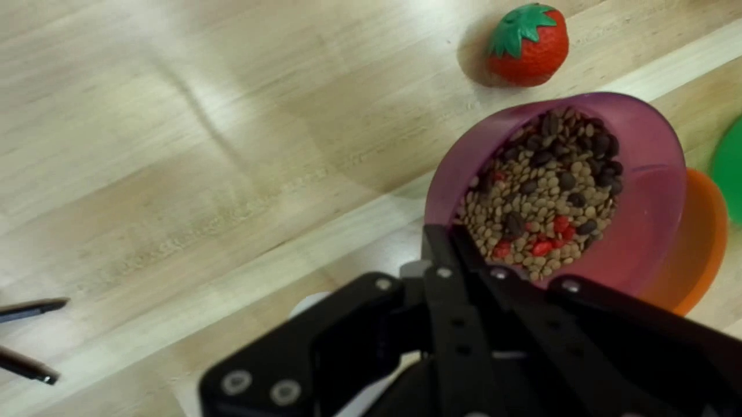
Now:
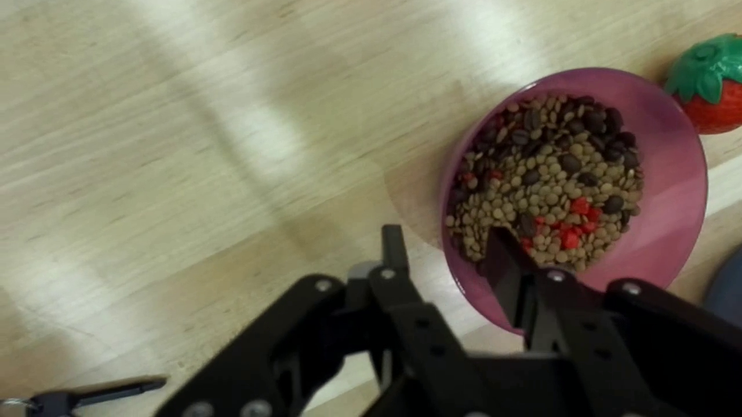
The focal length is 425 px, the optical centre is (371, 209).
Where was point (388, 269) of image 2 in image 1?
on the gripper
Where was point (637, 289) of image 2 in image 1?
on the gripper
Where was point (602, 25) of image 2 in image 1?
out of view
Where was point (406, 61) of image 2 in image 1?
[275, 16]
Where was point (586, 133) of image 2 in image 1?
moved
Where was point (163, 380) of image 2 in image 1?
[63, 302]
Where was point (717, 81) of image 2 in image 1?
[518, 40]
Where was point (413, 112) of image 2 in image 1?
[283, 61]
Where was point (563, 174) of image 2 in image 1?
moved
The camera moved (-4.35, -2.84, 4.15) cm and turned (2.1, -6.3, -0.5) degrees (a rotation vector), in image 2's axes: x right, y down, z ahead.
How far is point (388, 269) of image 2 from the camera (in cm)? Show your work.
Same point in image 1: it moves with the camera, so can't triangulate
Estimated depth ≈ 12.7 cm
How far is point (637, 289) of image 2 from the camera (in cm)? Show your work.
Same point in image 1: it moves with the camera, so can't triangulate
Estimated depth ≈ 11.6 cm
